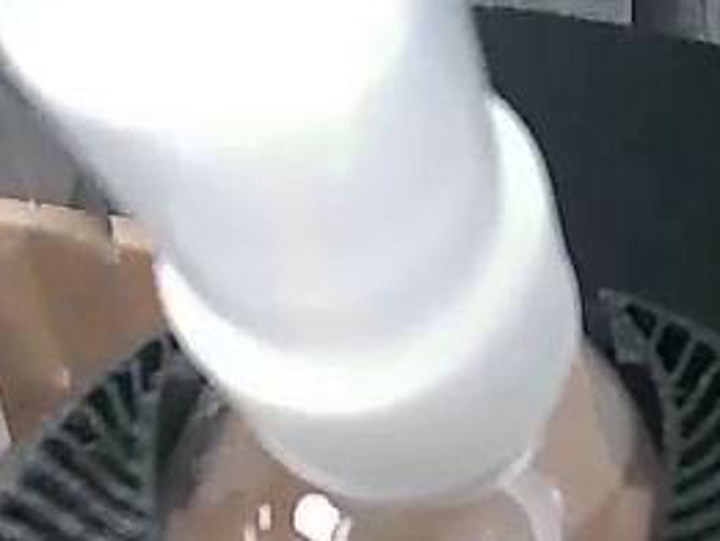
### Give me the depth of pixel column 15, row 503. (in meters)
around 0.100m

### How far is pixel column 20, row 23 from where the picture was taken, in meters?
around 0.066m

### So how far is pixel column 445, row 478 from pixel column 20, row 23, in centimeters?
around 4.7cm

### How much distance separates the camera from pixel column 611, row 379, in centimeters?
around 11.3cm

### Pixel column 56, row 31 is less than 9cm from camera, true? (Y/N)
Y

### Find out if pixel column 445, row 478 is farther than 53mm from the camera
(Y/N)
Y

